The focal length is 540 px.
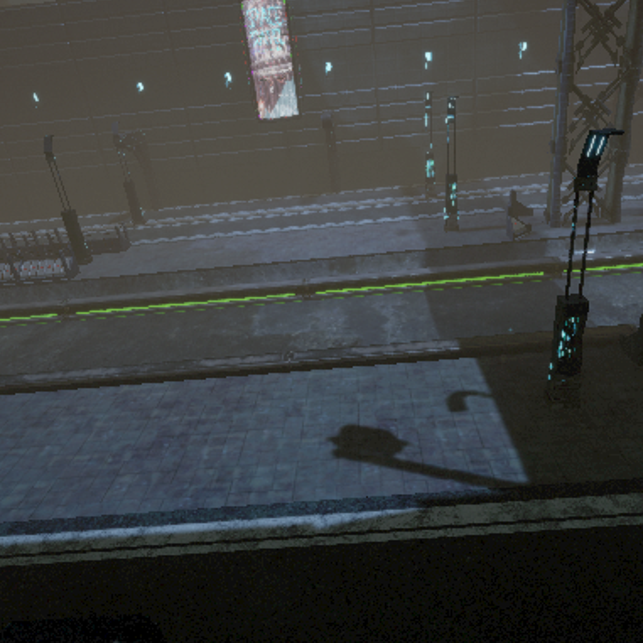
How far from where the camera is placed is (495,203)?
1149 inches

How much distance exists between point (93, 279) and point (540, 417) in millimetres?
20115

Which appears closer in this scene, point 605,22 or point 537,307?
point 537,307

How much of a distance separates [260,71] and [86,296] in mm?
18515

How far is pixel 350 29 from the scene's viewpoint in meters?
33.2

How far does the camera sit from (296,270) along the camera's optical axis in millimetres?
23566

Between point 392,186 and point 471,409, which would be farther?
point 392,186

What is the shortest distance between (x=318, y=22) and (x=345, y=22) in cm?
158

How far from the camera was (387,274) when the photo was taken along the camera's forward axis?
2174 cm

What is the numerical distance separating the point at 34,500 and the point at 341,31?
31.2 m

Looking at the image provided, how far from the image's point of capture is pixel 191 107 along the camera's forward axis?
35.3 m

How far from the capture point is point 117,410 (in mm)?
13584

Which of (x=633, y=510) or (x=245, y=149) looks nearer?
(x=633, y=510)

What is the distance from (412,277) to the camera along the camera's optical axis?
21.5 meters

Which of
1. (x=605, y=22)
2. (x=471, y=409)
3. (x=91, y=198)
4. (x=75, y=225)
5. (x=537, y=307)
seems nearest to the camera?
(x=471, y=409)

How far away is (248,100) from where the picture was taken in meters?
35.3

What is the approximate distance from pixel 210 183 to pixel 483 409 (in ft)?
98.1

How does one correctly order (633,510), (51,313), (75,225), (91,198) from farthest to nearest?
(91,198) > (75,225) > (51,313) > (633,510)

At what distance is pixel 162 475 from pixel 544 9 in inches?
1343

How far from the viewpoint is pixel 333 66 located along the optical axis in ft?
112

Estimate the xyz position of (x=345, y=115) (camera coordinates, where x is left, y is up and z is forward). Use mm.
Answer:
(-1589, 12780, 34916)

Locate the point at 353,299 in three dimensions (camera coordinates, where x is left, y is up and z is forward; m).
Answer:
(-1.33, 0.81, 21.63)

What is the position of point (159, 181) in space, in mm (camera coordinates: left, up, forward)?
(10646, 9155, 37416)
